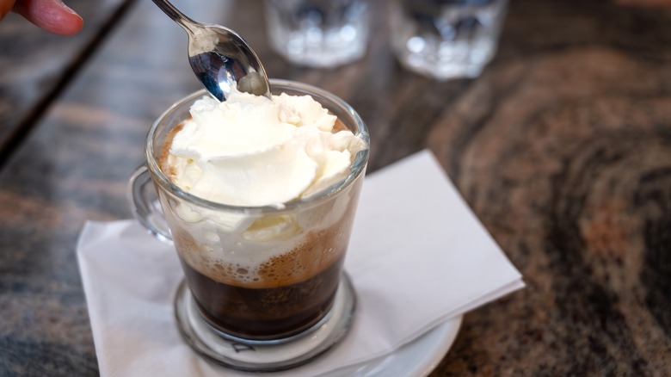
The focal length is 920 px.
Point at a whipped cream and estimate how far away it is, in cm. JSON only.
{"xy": [260, 151], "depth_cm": 28.3}
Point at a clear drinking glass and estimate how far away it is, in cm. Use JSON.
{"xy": [256, 256], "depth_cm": 29.3}
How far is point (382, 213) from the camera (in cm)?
38.3
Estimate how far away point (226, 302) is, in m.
0.319
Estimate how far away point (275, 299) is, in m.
0.314
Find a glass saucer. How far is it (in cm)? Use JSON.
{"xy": [265, 349], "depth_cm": 32.8}
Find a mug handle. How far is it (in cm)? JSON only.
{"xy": [147, 205], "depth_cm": 34.4}
